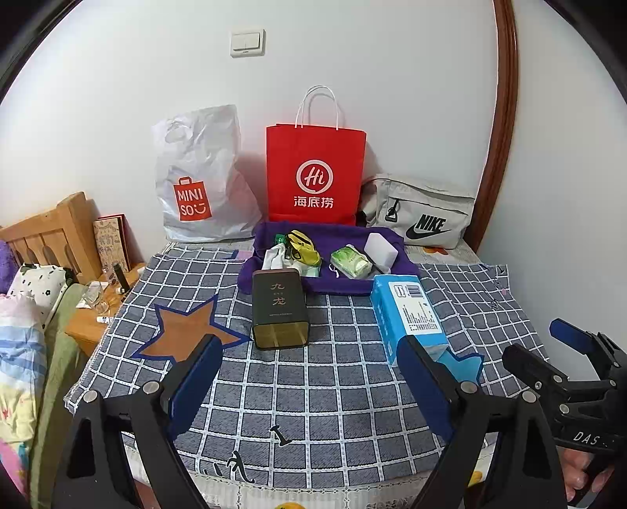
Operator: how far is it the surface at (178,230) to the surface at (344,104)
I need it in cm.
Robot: Around 54.4 cm.
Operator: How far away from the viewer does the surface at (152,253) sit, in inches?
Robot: Around 30.1 in.
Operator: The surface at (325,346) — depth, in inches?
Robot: Around 14.2 in.
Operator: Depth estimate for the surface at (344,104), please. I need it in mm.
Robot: Around 523 mm.
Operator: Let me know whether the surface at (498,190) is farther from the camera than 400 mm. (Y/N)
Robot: Y.
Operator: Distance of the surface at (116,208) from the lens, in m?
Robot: Around 0.639 m.
